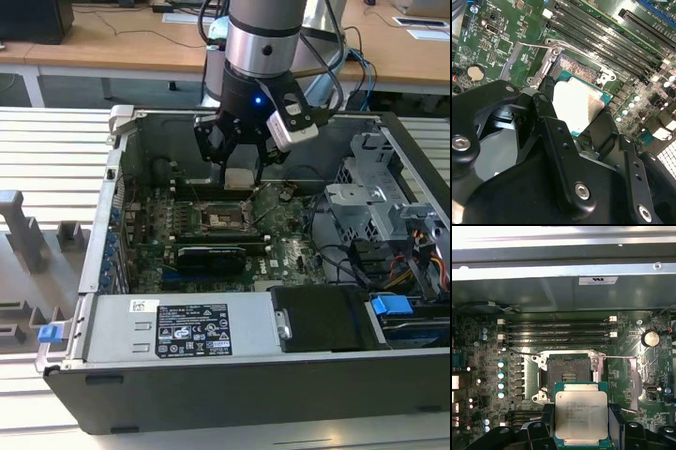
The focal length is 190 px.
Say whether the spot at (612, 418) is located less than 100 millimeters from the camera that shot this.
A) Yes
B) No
B

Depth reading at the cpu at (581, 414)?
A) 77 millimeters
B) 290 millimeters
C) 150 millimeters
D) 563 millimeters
C

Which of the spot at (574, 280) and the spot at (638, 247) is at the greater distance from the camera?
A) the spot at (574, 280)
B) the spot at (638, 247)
A

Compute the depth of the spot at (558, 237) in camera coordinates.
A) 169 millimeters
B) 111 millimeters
B

